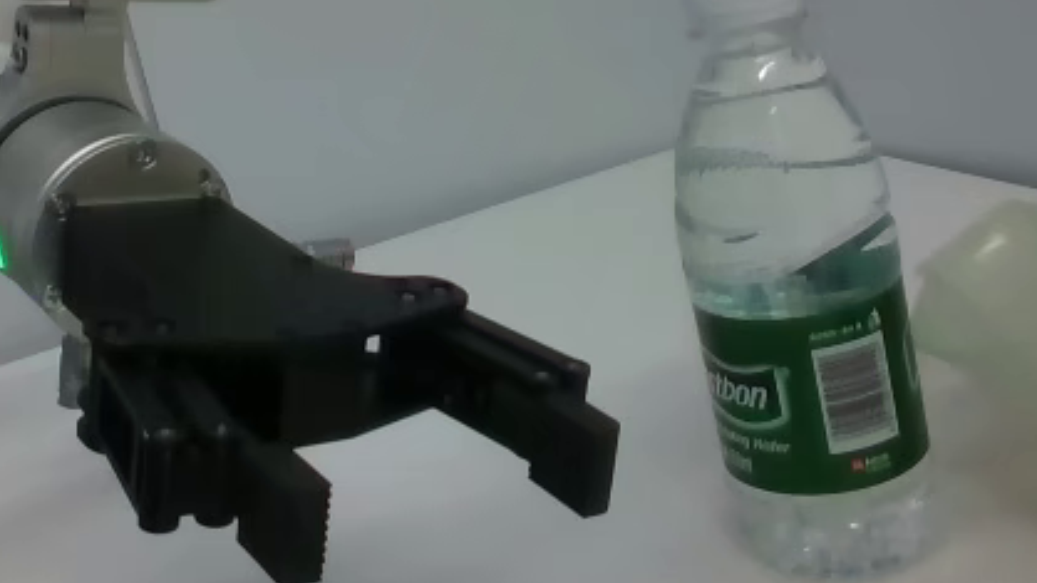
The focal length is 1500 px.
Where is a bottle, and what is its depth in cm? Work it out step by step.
Position in the image: (782, 197)
Edge pixels: (689, 286), (896, 247)
Span in the image = √((896 - 689)² + (286 - 247)²) = 211 px
True span ≈ 5.7 cm
Distance from the camera = focal length · true span / span in the image = 1500 · 5.7 / 211 = 40.5 cm
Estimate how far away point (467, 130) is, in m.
0.89
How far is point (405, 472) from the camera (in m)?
0.56
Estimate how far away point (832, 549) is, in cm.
42.4
